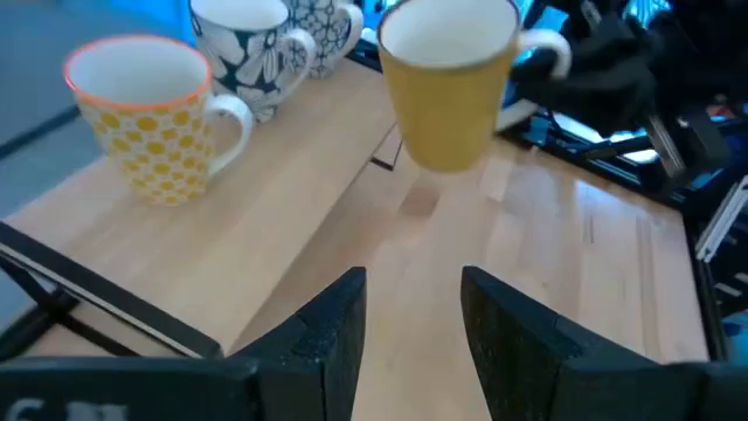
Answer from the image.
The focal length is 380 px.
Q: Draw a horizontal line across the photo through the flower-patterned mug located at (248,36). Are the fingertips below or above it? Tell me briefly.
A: The fingertips appear below the flower-patterned mug located at (248,36) in the photo.
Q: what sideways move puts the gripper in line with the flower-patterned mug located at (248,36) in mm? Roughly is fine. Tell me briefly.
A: Looks like 118 mm left.
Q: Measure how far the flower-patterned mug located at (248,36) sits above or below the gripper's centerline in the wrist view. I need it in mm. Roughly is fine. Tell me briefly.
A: Jog 87 mm up.
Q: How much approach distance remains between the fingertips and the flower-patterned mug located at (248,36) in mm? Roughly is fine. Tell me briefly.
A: It's 246 mm.
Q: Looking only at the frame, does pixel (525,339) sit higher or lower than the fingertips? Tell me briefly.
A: Pixel (525,339) is lower in the frame.
